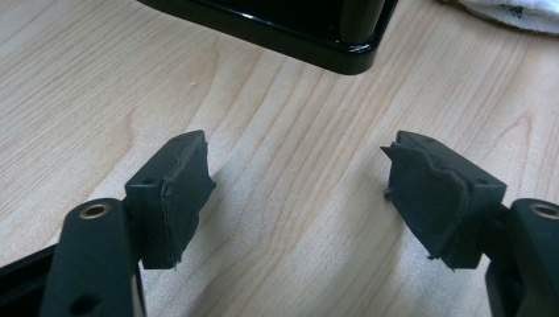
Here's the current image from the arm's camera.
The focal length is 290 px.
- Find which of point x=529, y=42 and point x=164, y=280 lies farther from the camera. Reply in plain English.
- As for point x=529, y=42 and point x=164, y=280, the farther away is point x=529, y=42.
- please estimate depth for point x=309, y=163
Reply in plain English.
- Looking through the camera, point x=309, y=163 is about 10.9 cm away.
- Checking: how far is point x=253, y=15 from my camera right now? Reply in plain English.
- The depth of point x=253, y=15 is 12.7 cm.
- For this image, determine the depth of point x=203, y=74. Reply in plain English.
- The image puts point x=203, y=74 at a depth of 12.7 cm.
